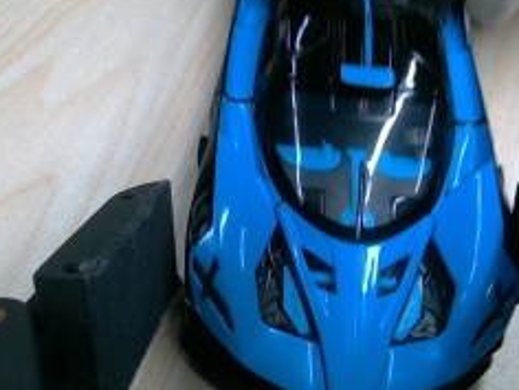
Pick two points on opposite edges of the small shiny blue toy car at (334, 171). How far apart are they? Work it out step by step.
True size: about 5.6 cm
Edges: (200, 163), (499, 181)
Apparent size = sqrt((499 - 200)^2 + (181 - 163)^2) = 300 px
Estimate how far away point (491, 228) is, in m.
0.085
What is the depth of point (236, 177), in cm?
8.7
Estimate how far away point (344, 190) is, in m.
0.086
